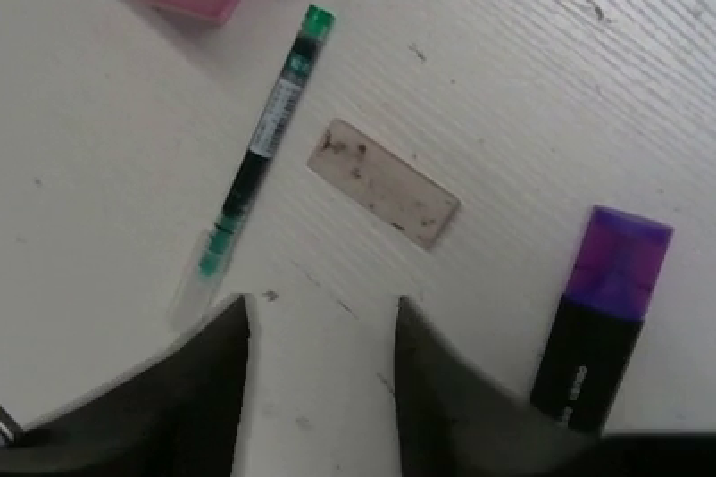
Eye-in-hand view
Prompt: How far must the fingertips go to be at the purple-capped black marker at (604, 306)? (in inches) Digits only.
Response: 4.7

